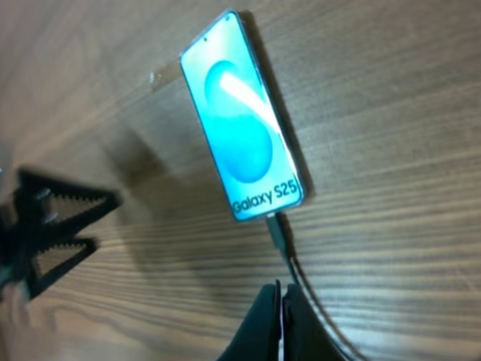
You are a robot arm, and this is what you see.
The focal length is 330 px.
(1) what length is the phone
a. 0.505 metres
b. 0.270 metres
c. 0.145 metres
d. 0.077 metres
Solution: c
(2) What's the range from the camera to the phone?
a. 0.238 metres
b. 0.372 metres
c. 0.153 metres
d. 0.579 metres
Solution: a
